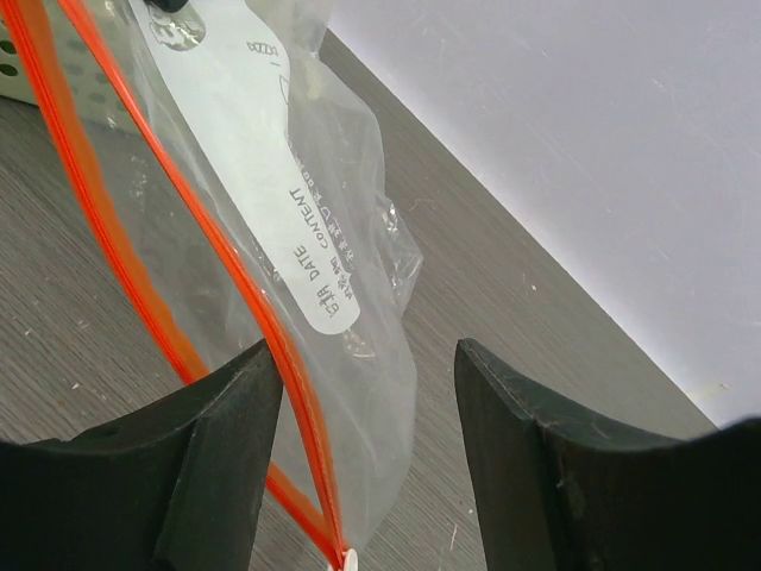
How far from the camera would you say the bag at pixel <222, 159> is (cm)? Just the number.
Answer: 13.7
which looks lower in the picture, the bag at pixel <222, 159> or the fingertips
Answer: the fingertips
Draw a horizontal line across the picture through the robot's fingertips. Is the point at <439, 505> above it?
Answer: no
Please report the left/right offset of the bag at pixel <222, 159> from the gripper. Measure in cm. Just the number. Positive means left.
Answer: +4.2
